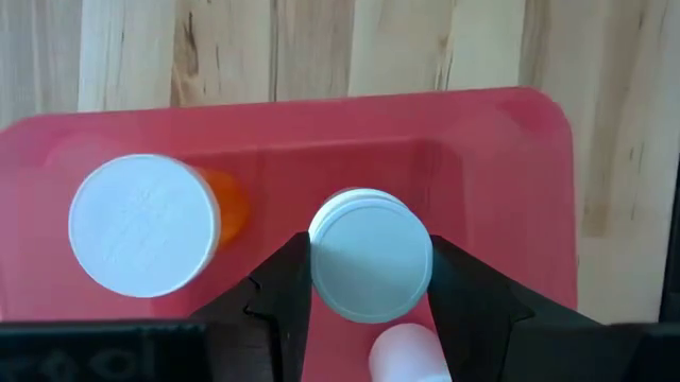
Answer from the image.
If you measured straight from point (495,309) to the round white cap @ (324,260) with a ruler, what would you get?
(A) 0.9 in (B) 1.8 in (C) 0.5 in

B

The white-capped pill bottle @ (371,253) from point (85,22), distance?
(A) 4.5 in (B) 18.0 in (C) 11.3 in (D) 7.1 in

D

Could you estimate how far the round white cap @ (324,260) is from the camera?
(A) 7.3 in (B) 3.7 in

B

